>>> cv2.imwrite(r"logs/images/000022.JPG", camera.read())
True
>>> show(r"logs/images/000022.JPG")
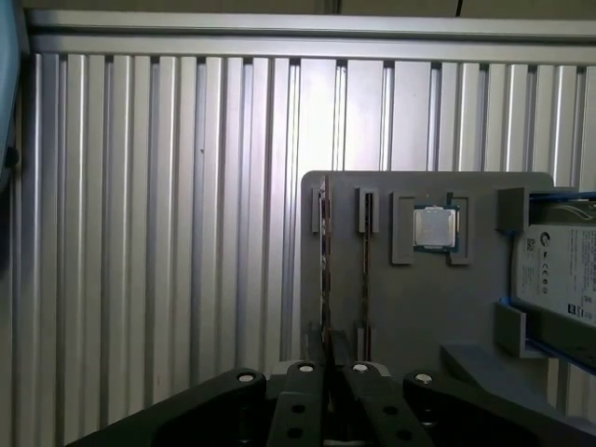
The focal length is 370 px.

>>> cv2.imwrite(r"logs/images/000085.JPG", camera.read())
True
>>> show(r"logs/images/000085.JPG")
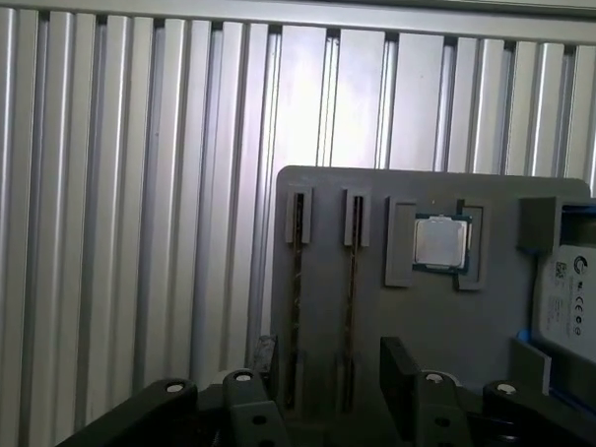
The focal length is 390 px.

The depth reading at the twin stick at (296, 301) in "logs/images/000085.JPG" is 26 cm.
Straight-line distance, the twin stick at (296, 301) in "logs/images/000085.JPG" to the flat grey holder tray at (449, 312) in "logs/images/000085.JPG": 10 cm.
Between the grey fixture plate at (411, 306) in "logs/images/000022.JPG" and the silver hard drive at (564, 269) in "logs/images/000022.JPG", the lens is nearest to the silver hard drive.
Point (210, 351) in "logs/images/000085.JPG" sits 27 cm from the camera.
